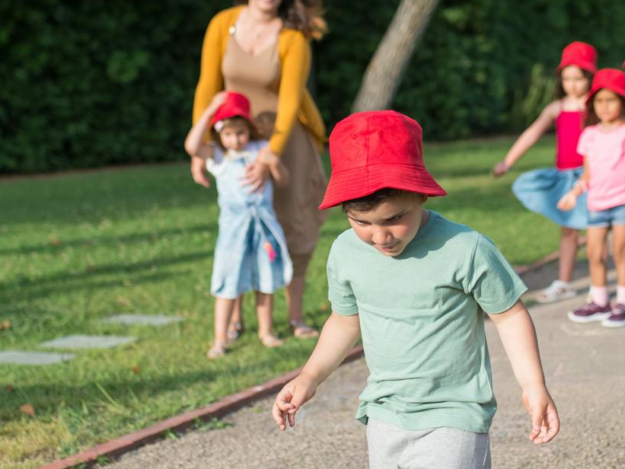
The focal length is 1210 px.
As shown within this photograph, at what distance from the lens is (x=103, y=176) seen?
19691 mm

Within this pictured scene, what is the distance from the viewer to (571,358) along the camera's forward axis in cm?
682

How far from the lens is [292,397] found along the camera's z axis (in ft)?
11.3

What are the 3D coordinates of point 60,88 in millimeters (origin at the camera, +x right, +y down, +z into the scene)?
(-4263, -2462, 21009)

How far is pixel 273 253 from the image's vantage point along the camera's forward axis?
6.90 meters

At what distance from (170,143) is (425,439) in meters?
19.9

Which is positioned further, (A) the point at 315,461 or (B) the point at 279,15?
(B) the point at 279,15

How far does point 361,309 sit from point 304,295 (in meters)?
4.95

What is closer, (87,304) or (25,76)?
(87,304)

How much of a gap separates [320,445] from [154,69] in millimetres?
17418

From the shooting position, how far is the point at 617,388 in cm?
614

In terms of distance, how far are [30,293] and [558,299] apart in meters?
3.87

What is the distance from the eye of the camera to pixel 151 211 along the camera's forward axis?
14056 mm

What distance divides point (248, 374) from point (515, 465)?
75.5 inches

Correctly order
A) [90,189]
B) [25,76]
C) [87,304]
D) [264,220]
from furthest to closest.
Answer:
[25,76] > [90,189] > [87,304] > [264,220]

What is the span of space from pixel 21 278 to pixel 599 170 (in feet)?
15.4

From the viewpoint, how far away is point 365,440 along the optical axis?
5489 mm

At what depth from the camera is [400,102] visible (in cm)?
2539

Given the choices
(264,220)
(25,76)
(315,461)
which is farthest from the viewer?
(25,76)

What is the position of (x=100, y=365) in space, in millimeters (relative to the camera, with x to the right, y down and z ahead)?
(-1179, 733, 6784)

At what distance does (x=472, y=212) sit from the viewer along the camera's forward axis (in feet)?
42.2

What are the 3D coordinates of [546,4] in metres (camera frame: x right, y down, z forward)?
(5.49, -5.37, 28.29)

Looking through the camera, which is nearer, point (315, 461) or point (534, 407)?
point (534, 407)
